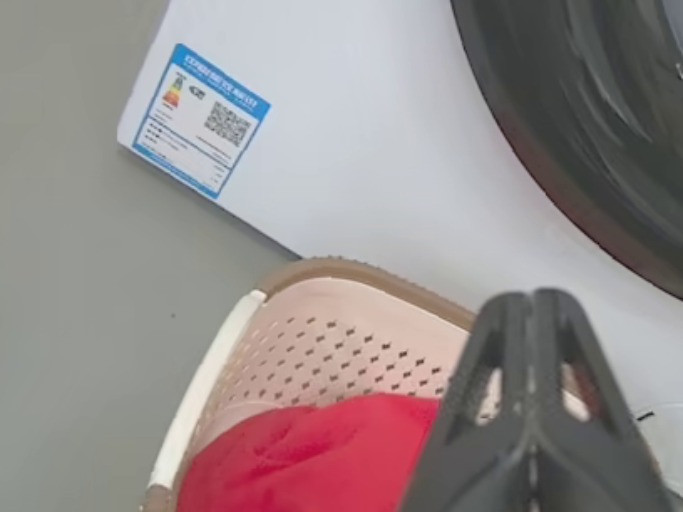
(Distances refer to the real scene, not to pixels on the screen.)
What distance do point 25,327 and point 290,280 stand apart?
186 mm

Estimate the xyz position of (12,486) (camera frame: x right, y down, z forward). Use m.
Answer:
(-0.177, 0.126, 0.515)

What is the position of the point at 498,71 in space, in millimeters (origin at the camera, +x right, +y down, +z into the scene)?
(80, -96, 416)

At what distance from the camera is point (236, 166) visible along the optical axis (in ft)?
1.949

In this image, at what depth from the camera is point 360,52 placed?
48.1 centimetres

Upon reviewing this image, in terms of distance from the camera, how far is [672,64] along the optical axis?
0.397 metres

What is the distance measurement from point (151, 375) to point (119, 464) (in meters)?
0.061

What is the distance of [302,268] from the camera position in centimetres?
48.6

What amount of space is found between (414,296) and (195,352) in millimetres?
168

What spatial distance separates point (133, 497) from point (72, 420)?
0.194 ft

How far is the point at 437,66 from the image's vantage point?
1.523 ft

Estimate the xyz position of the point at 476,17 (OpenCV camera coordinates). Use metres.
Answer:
(0.066, -0.120, 0.400)

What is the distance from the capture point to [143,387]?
572 mm

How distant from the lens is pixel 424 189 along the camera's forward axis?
541 mm

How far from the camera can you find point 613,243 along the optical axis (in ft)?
1.527

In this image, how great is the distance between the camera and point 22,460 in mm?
524

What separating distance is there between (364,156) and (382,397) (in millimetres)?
159

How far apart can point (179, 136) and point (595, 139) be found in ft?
0.974
